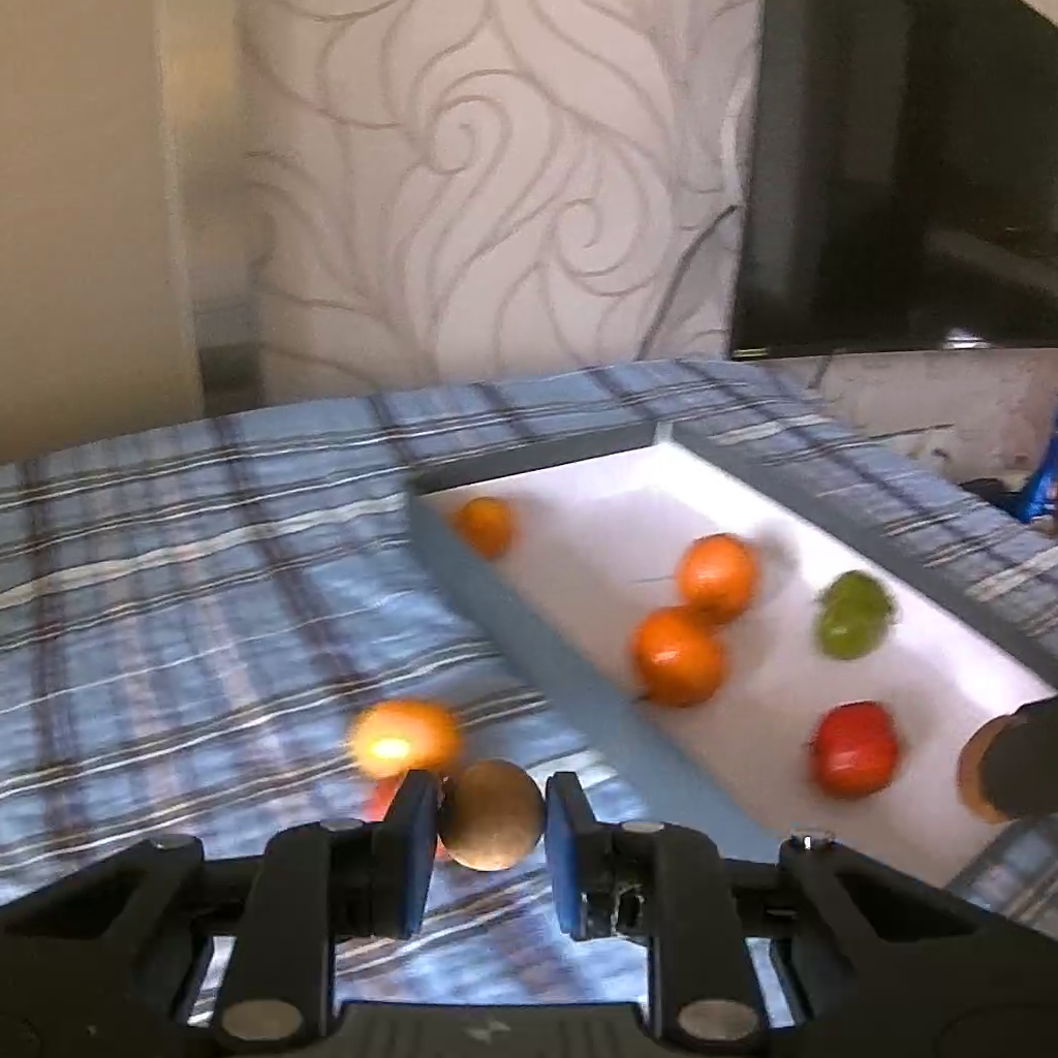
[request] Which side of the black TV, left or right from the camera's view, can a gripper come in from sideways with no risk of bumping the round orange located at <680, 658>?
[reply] right
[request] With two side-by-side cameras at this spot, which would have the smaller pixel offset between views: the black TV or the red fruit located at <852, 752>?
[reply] the black TV
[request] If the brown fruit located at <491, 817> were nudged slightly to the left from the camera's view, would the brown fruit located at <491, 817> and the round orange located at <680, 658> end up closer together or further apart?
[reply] further apart
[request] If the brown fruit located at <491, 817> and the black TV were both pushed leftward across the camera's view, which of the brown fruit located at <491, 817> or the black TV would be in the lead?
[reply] the brown fruit
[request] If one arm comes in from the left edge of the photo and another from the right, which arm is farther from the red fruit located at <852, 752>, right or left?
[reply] left
